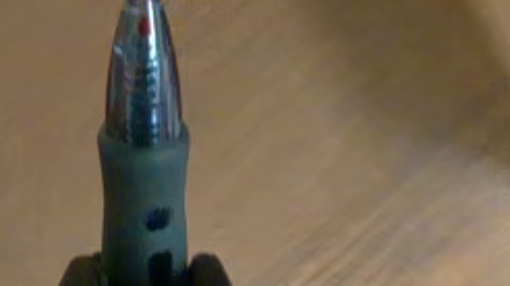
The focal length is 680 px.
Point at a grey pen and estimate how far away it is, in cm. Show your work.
Pixel: (144, 133)
Endpoints: (104, 206), (183, 206)
Size in the image = 183 − 104 = 79 px
True size ≈ 1.0 cm
Distance from the camera = focal length × true size / size in the image = 680 × 1.0 / 79 = 8.6 cm
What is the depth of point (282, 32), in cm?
35.1
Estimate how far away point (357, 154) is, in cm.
34.8
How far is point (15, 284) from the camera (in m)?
0.371
